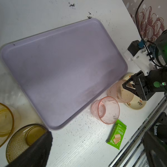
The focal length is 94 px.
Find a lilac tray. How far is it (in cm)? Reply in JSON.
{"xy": [62, 69], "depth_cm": 31.9}
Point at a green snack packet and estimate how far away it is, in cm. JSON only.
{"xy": [117, 134], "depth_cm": 33.3}
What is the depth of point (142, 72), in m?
0.266
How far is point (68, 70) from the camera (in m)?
0.326
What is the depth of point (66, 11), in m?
0.380
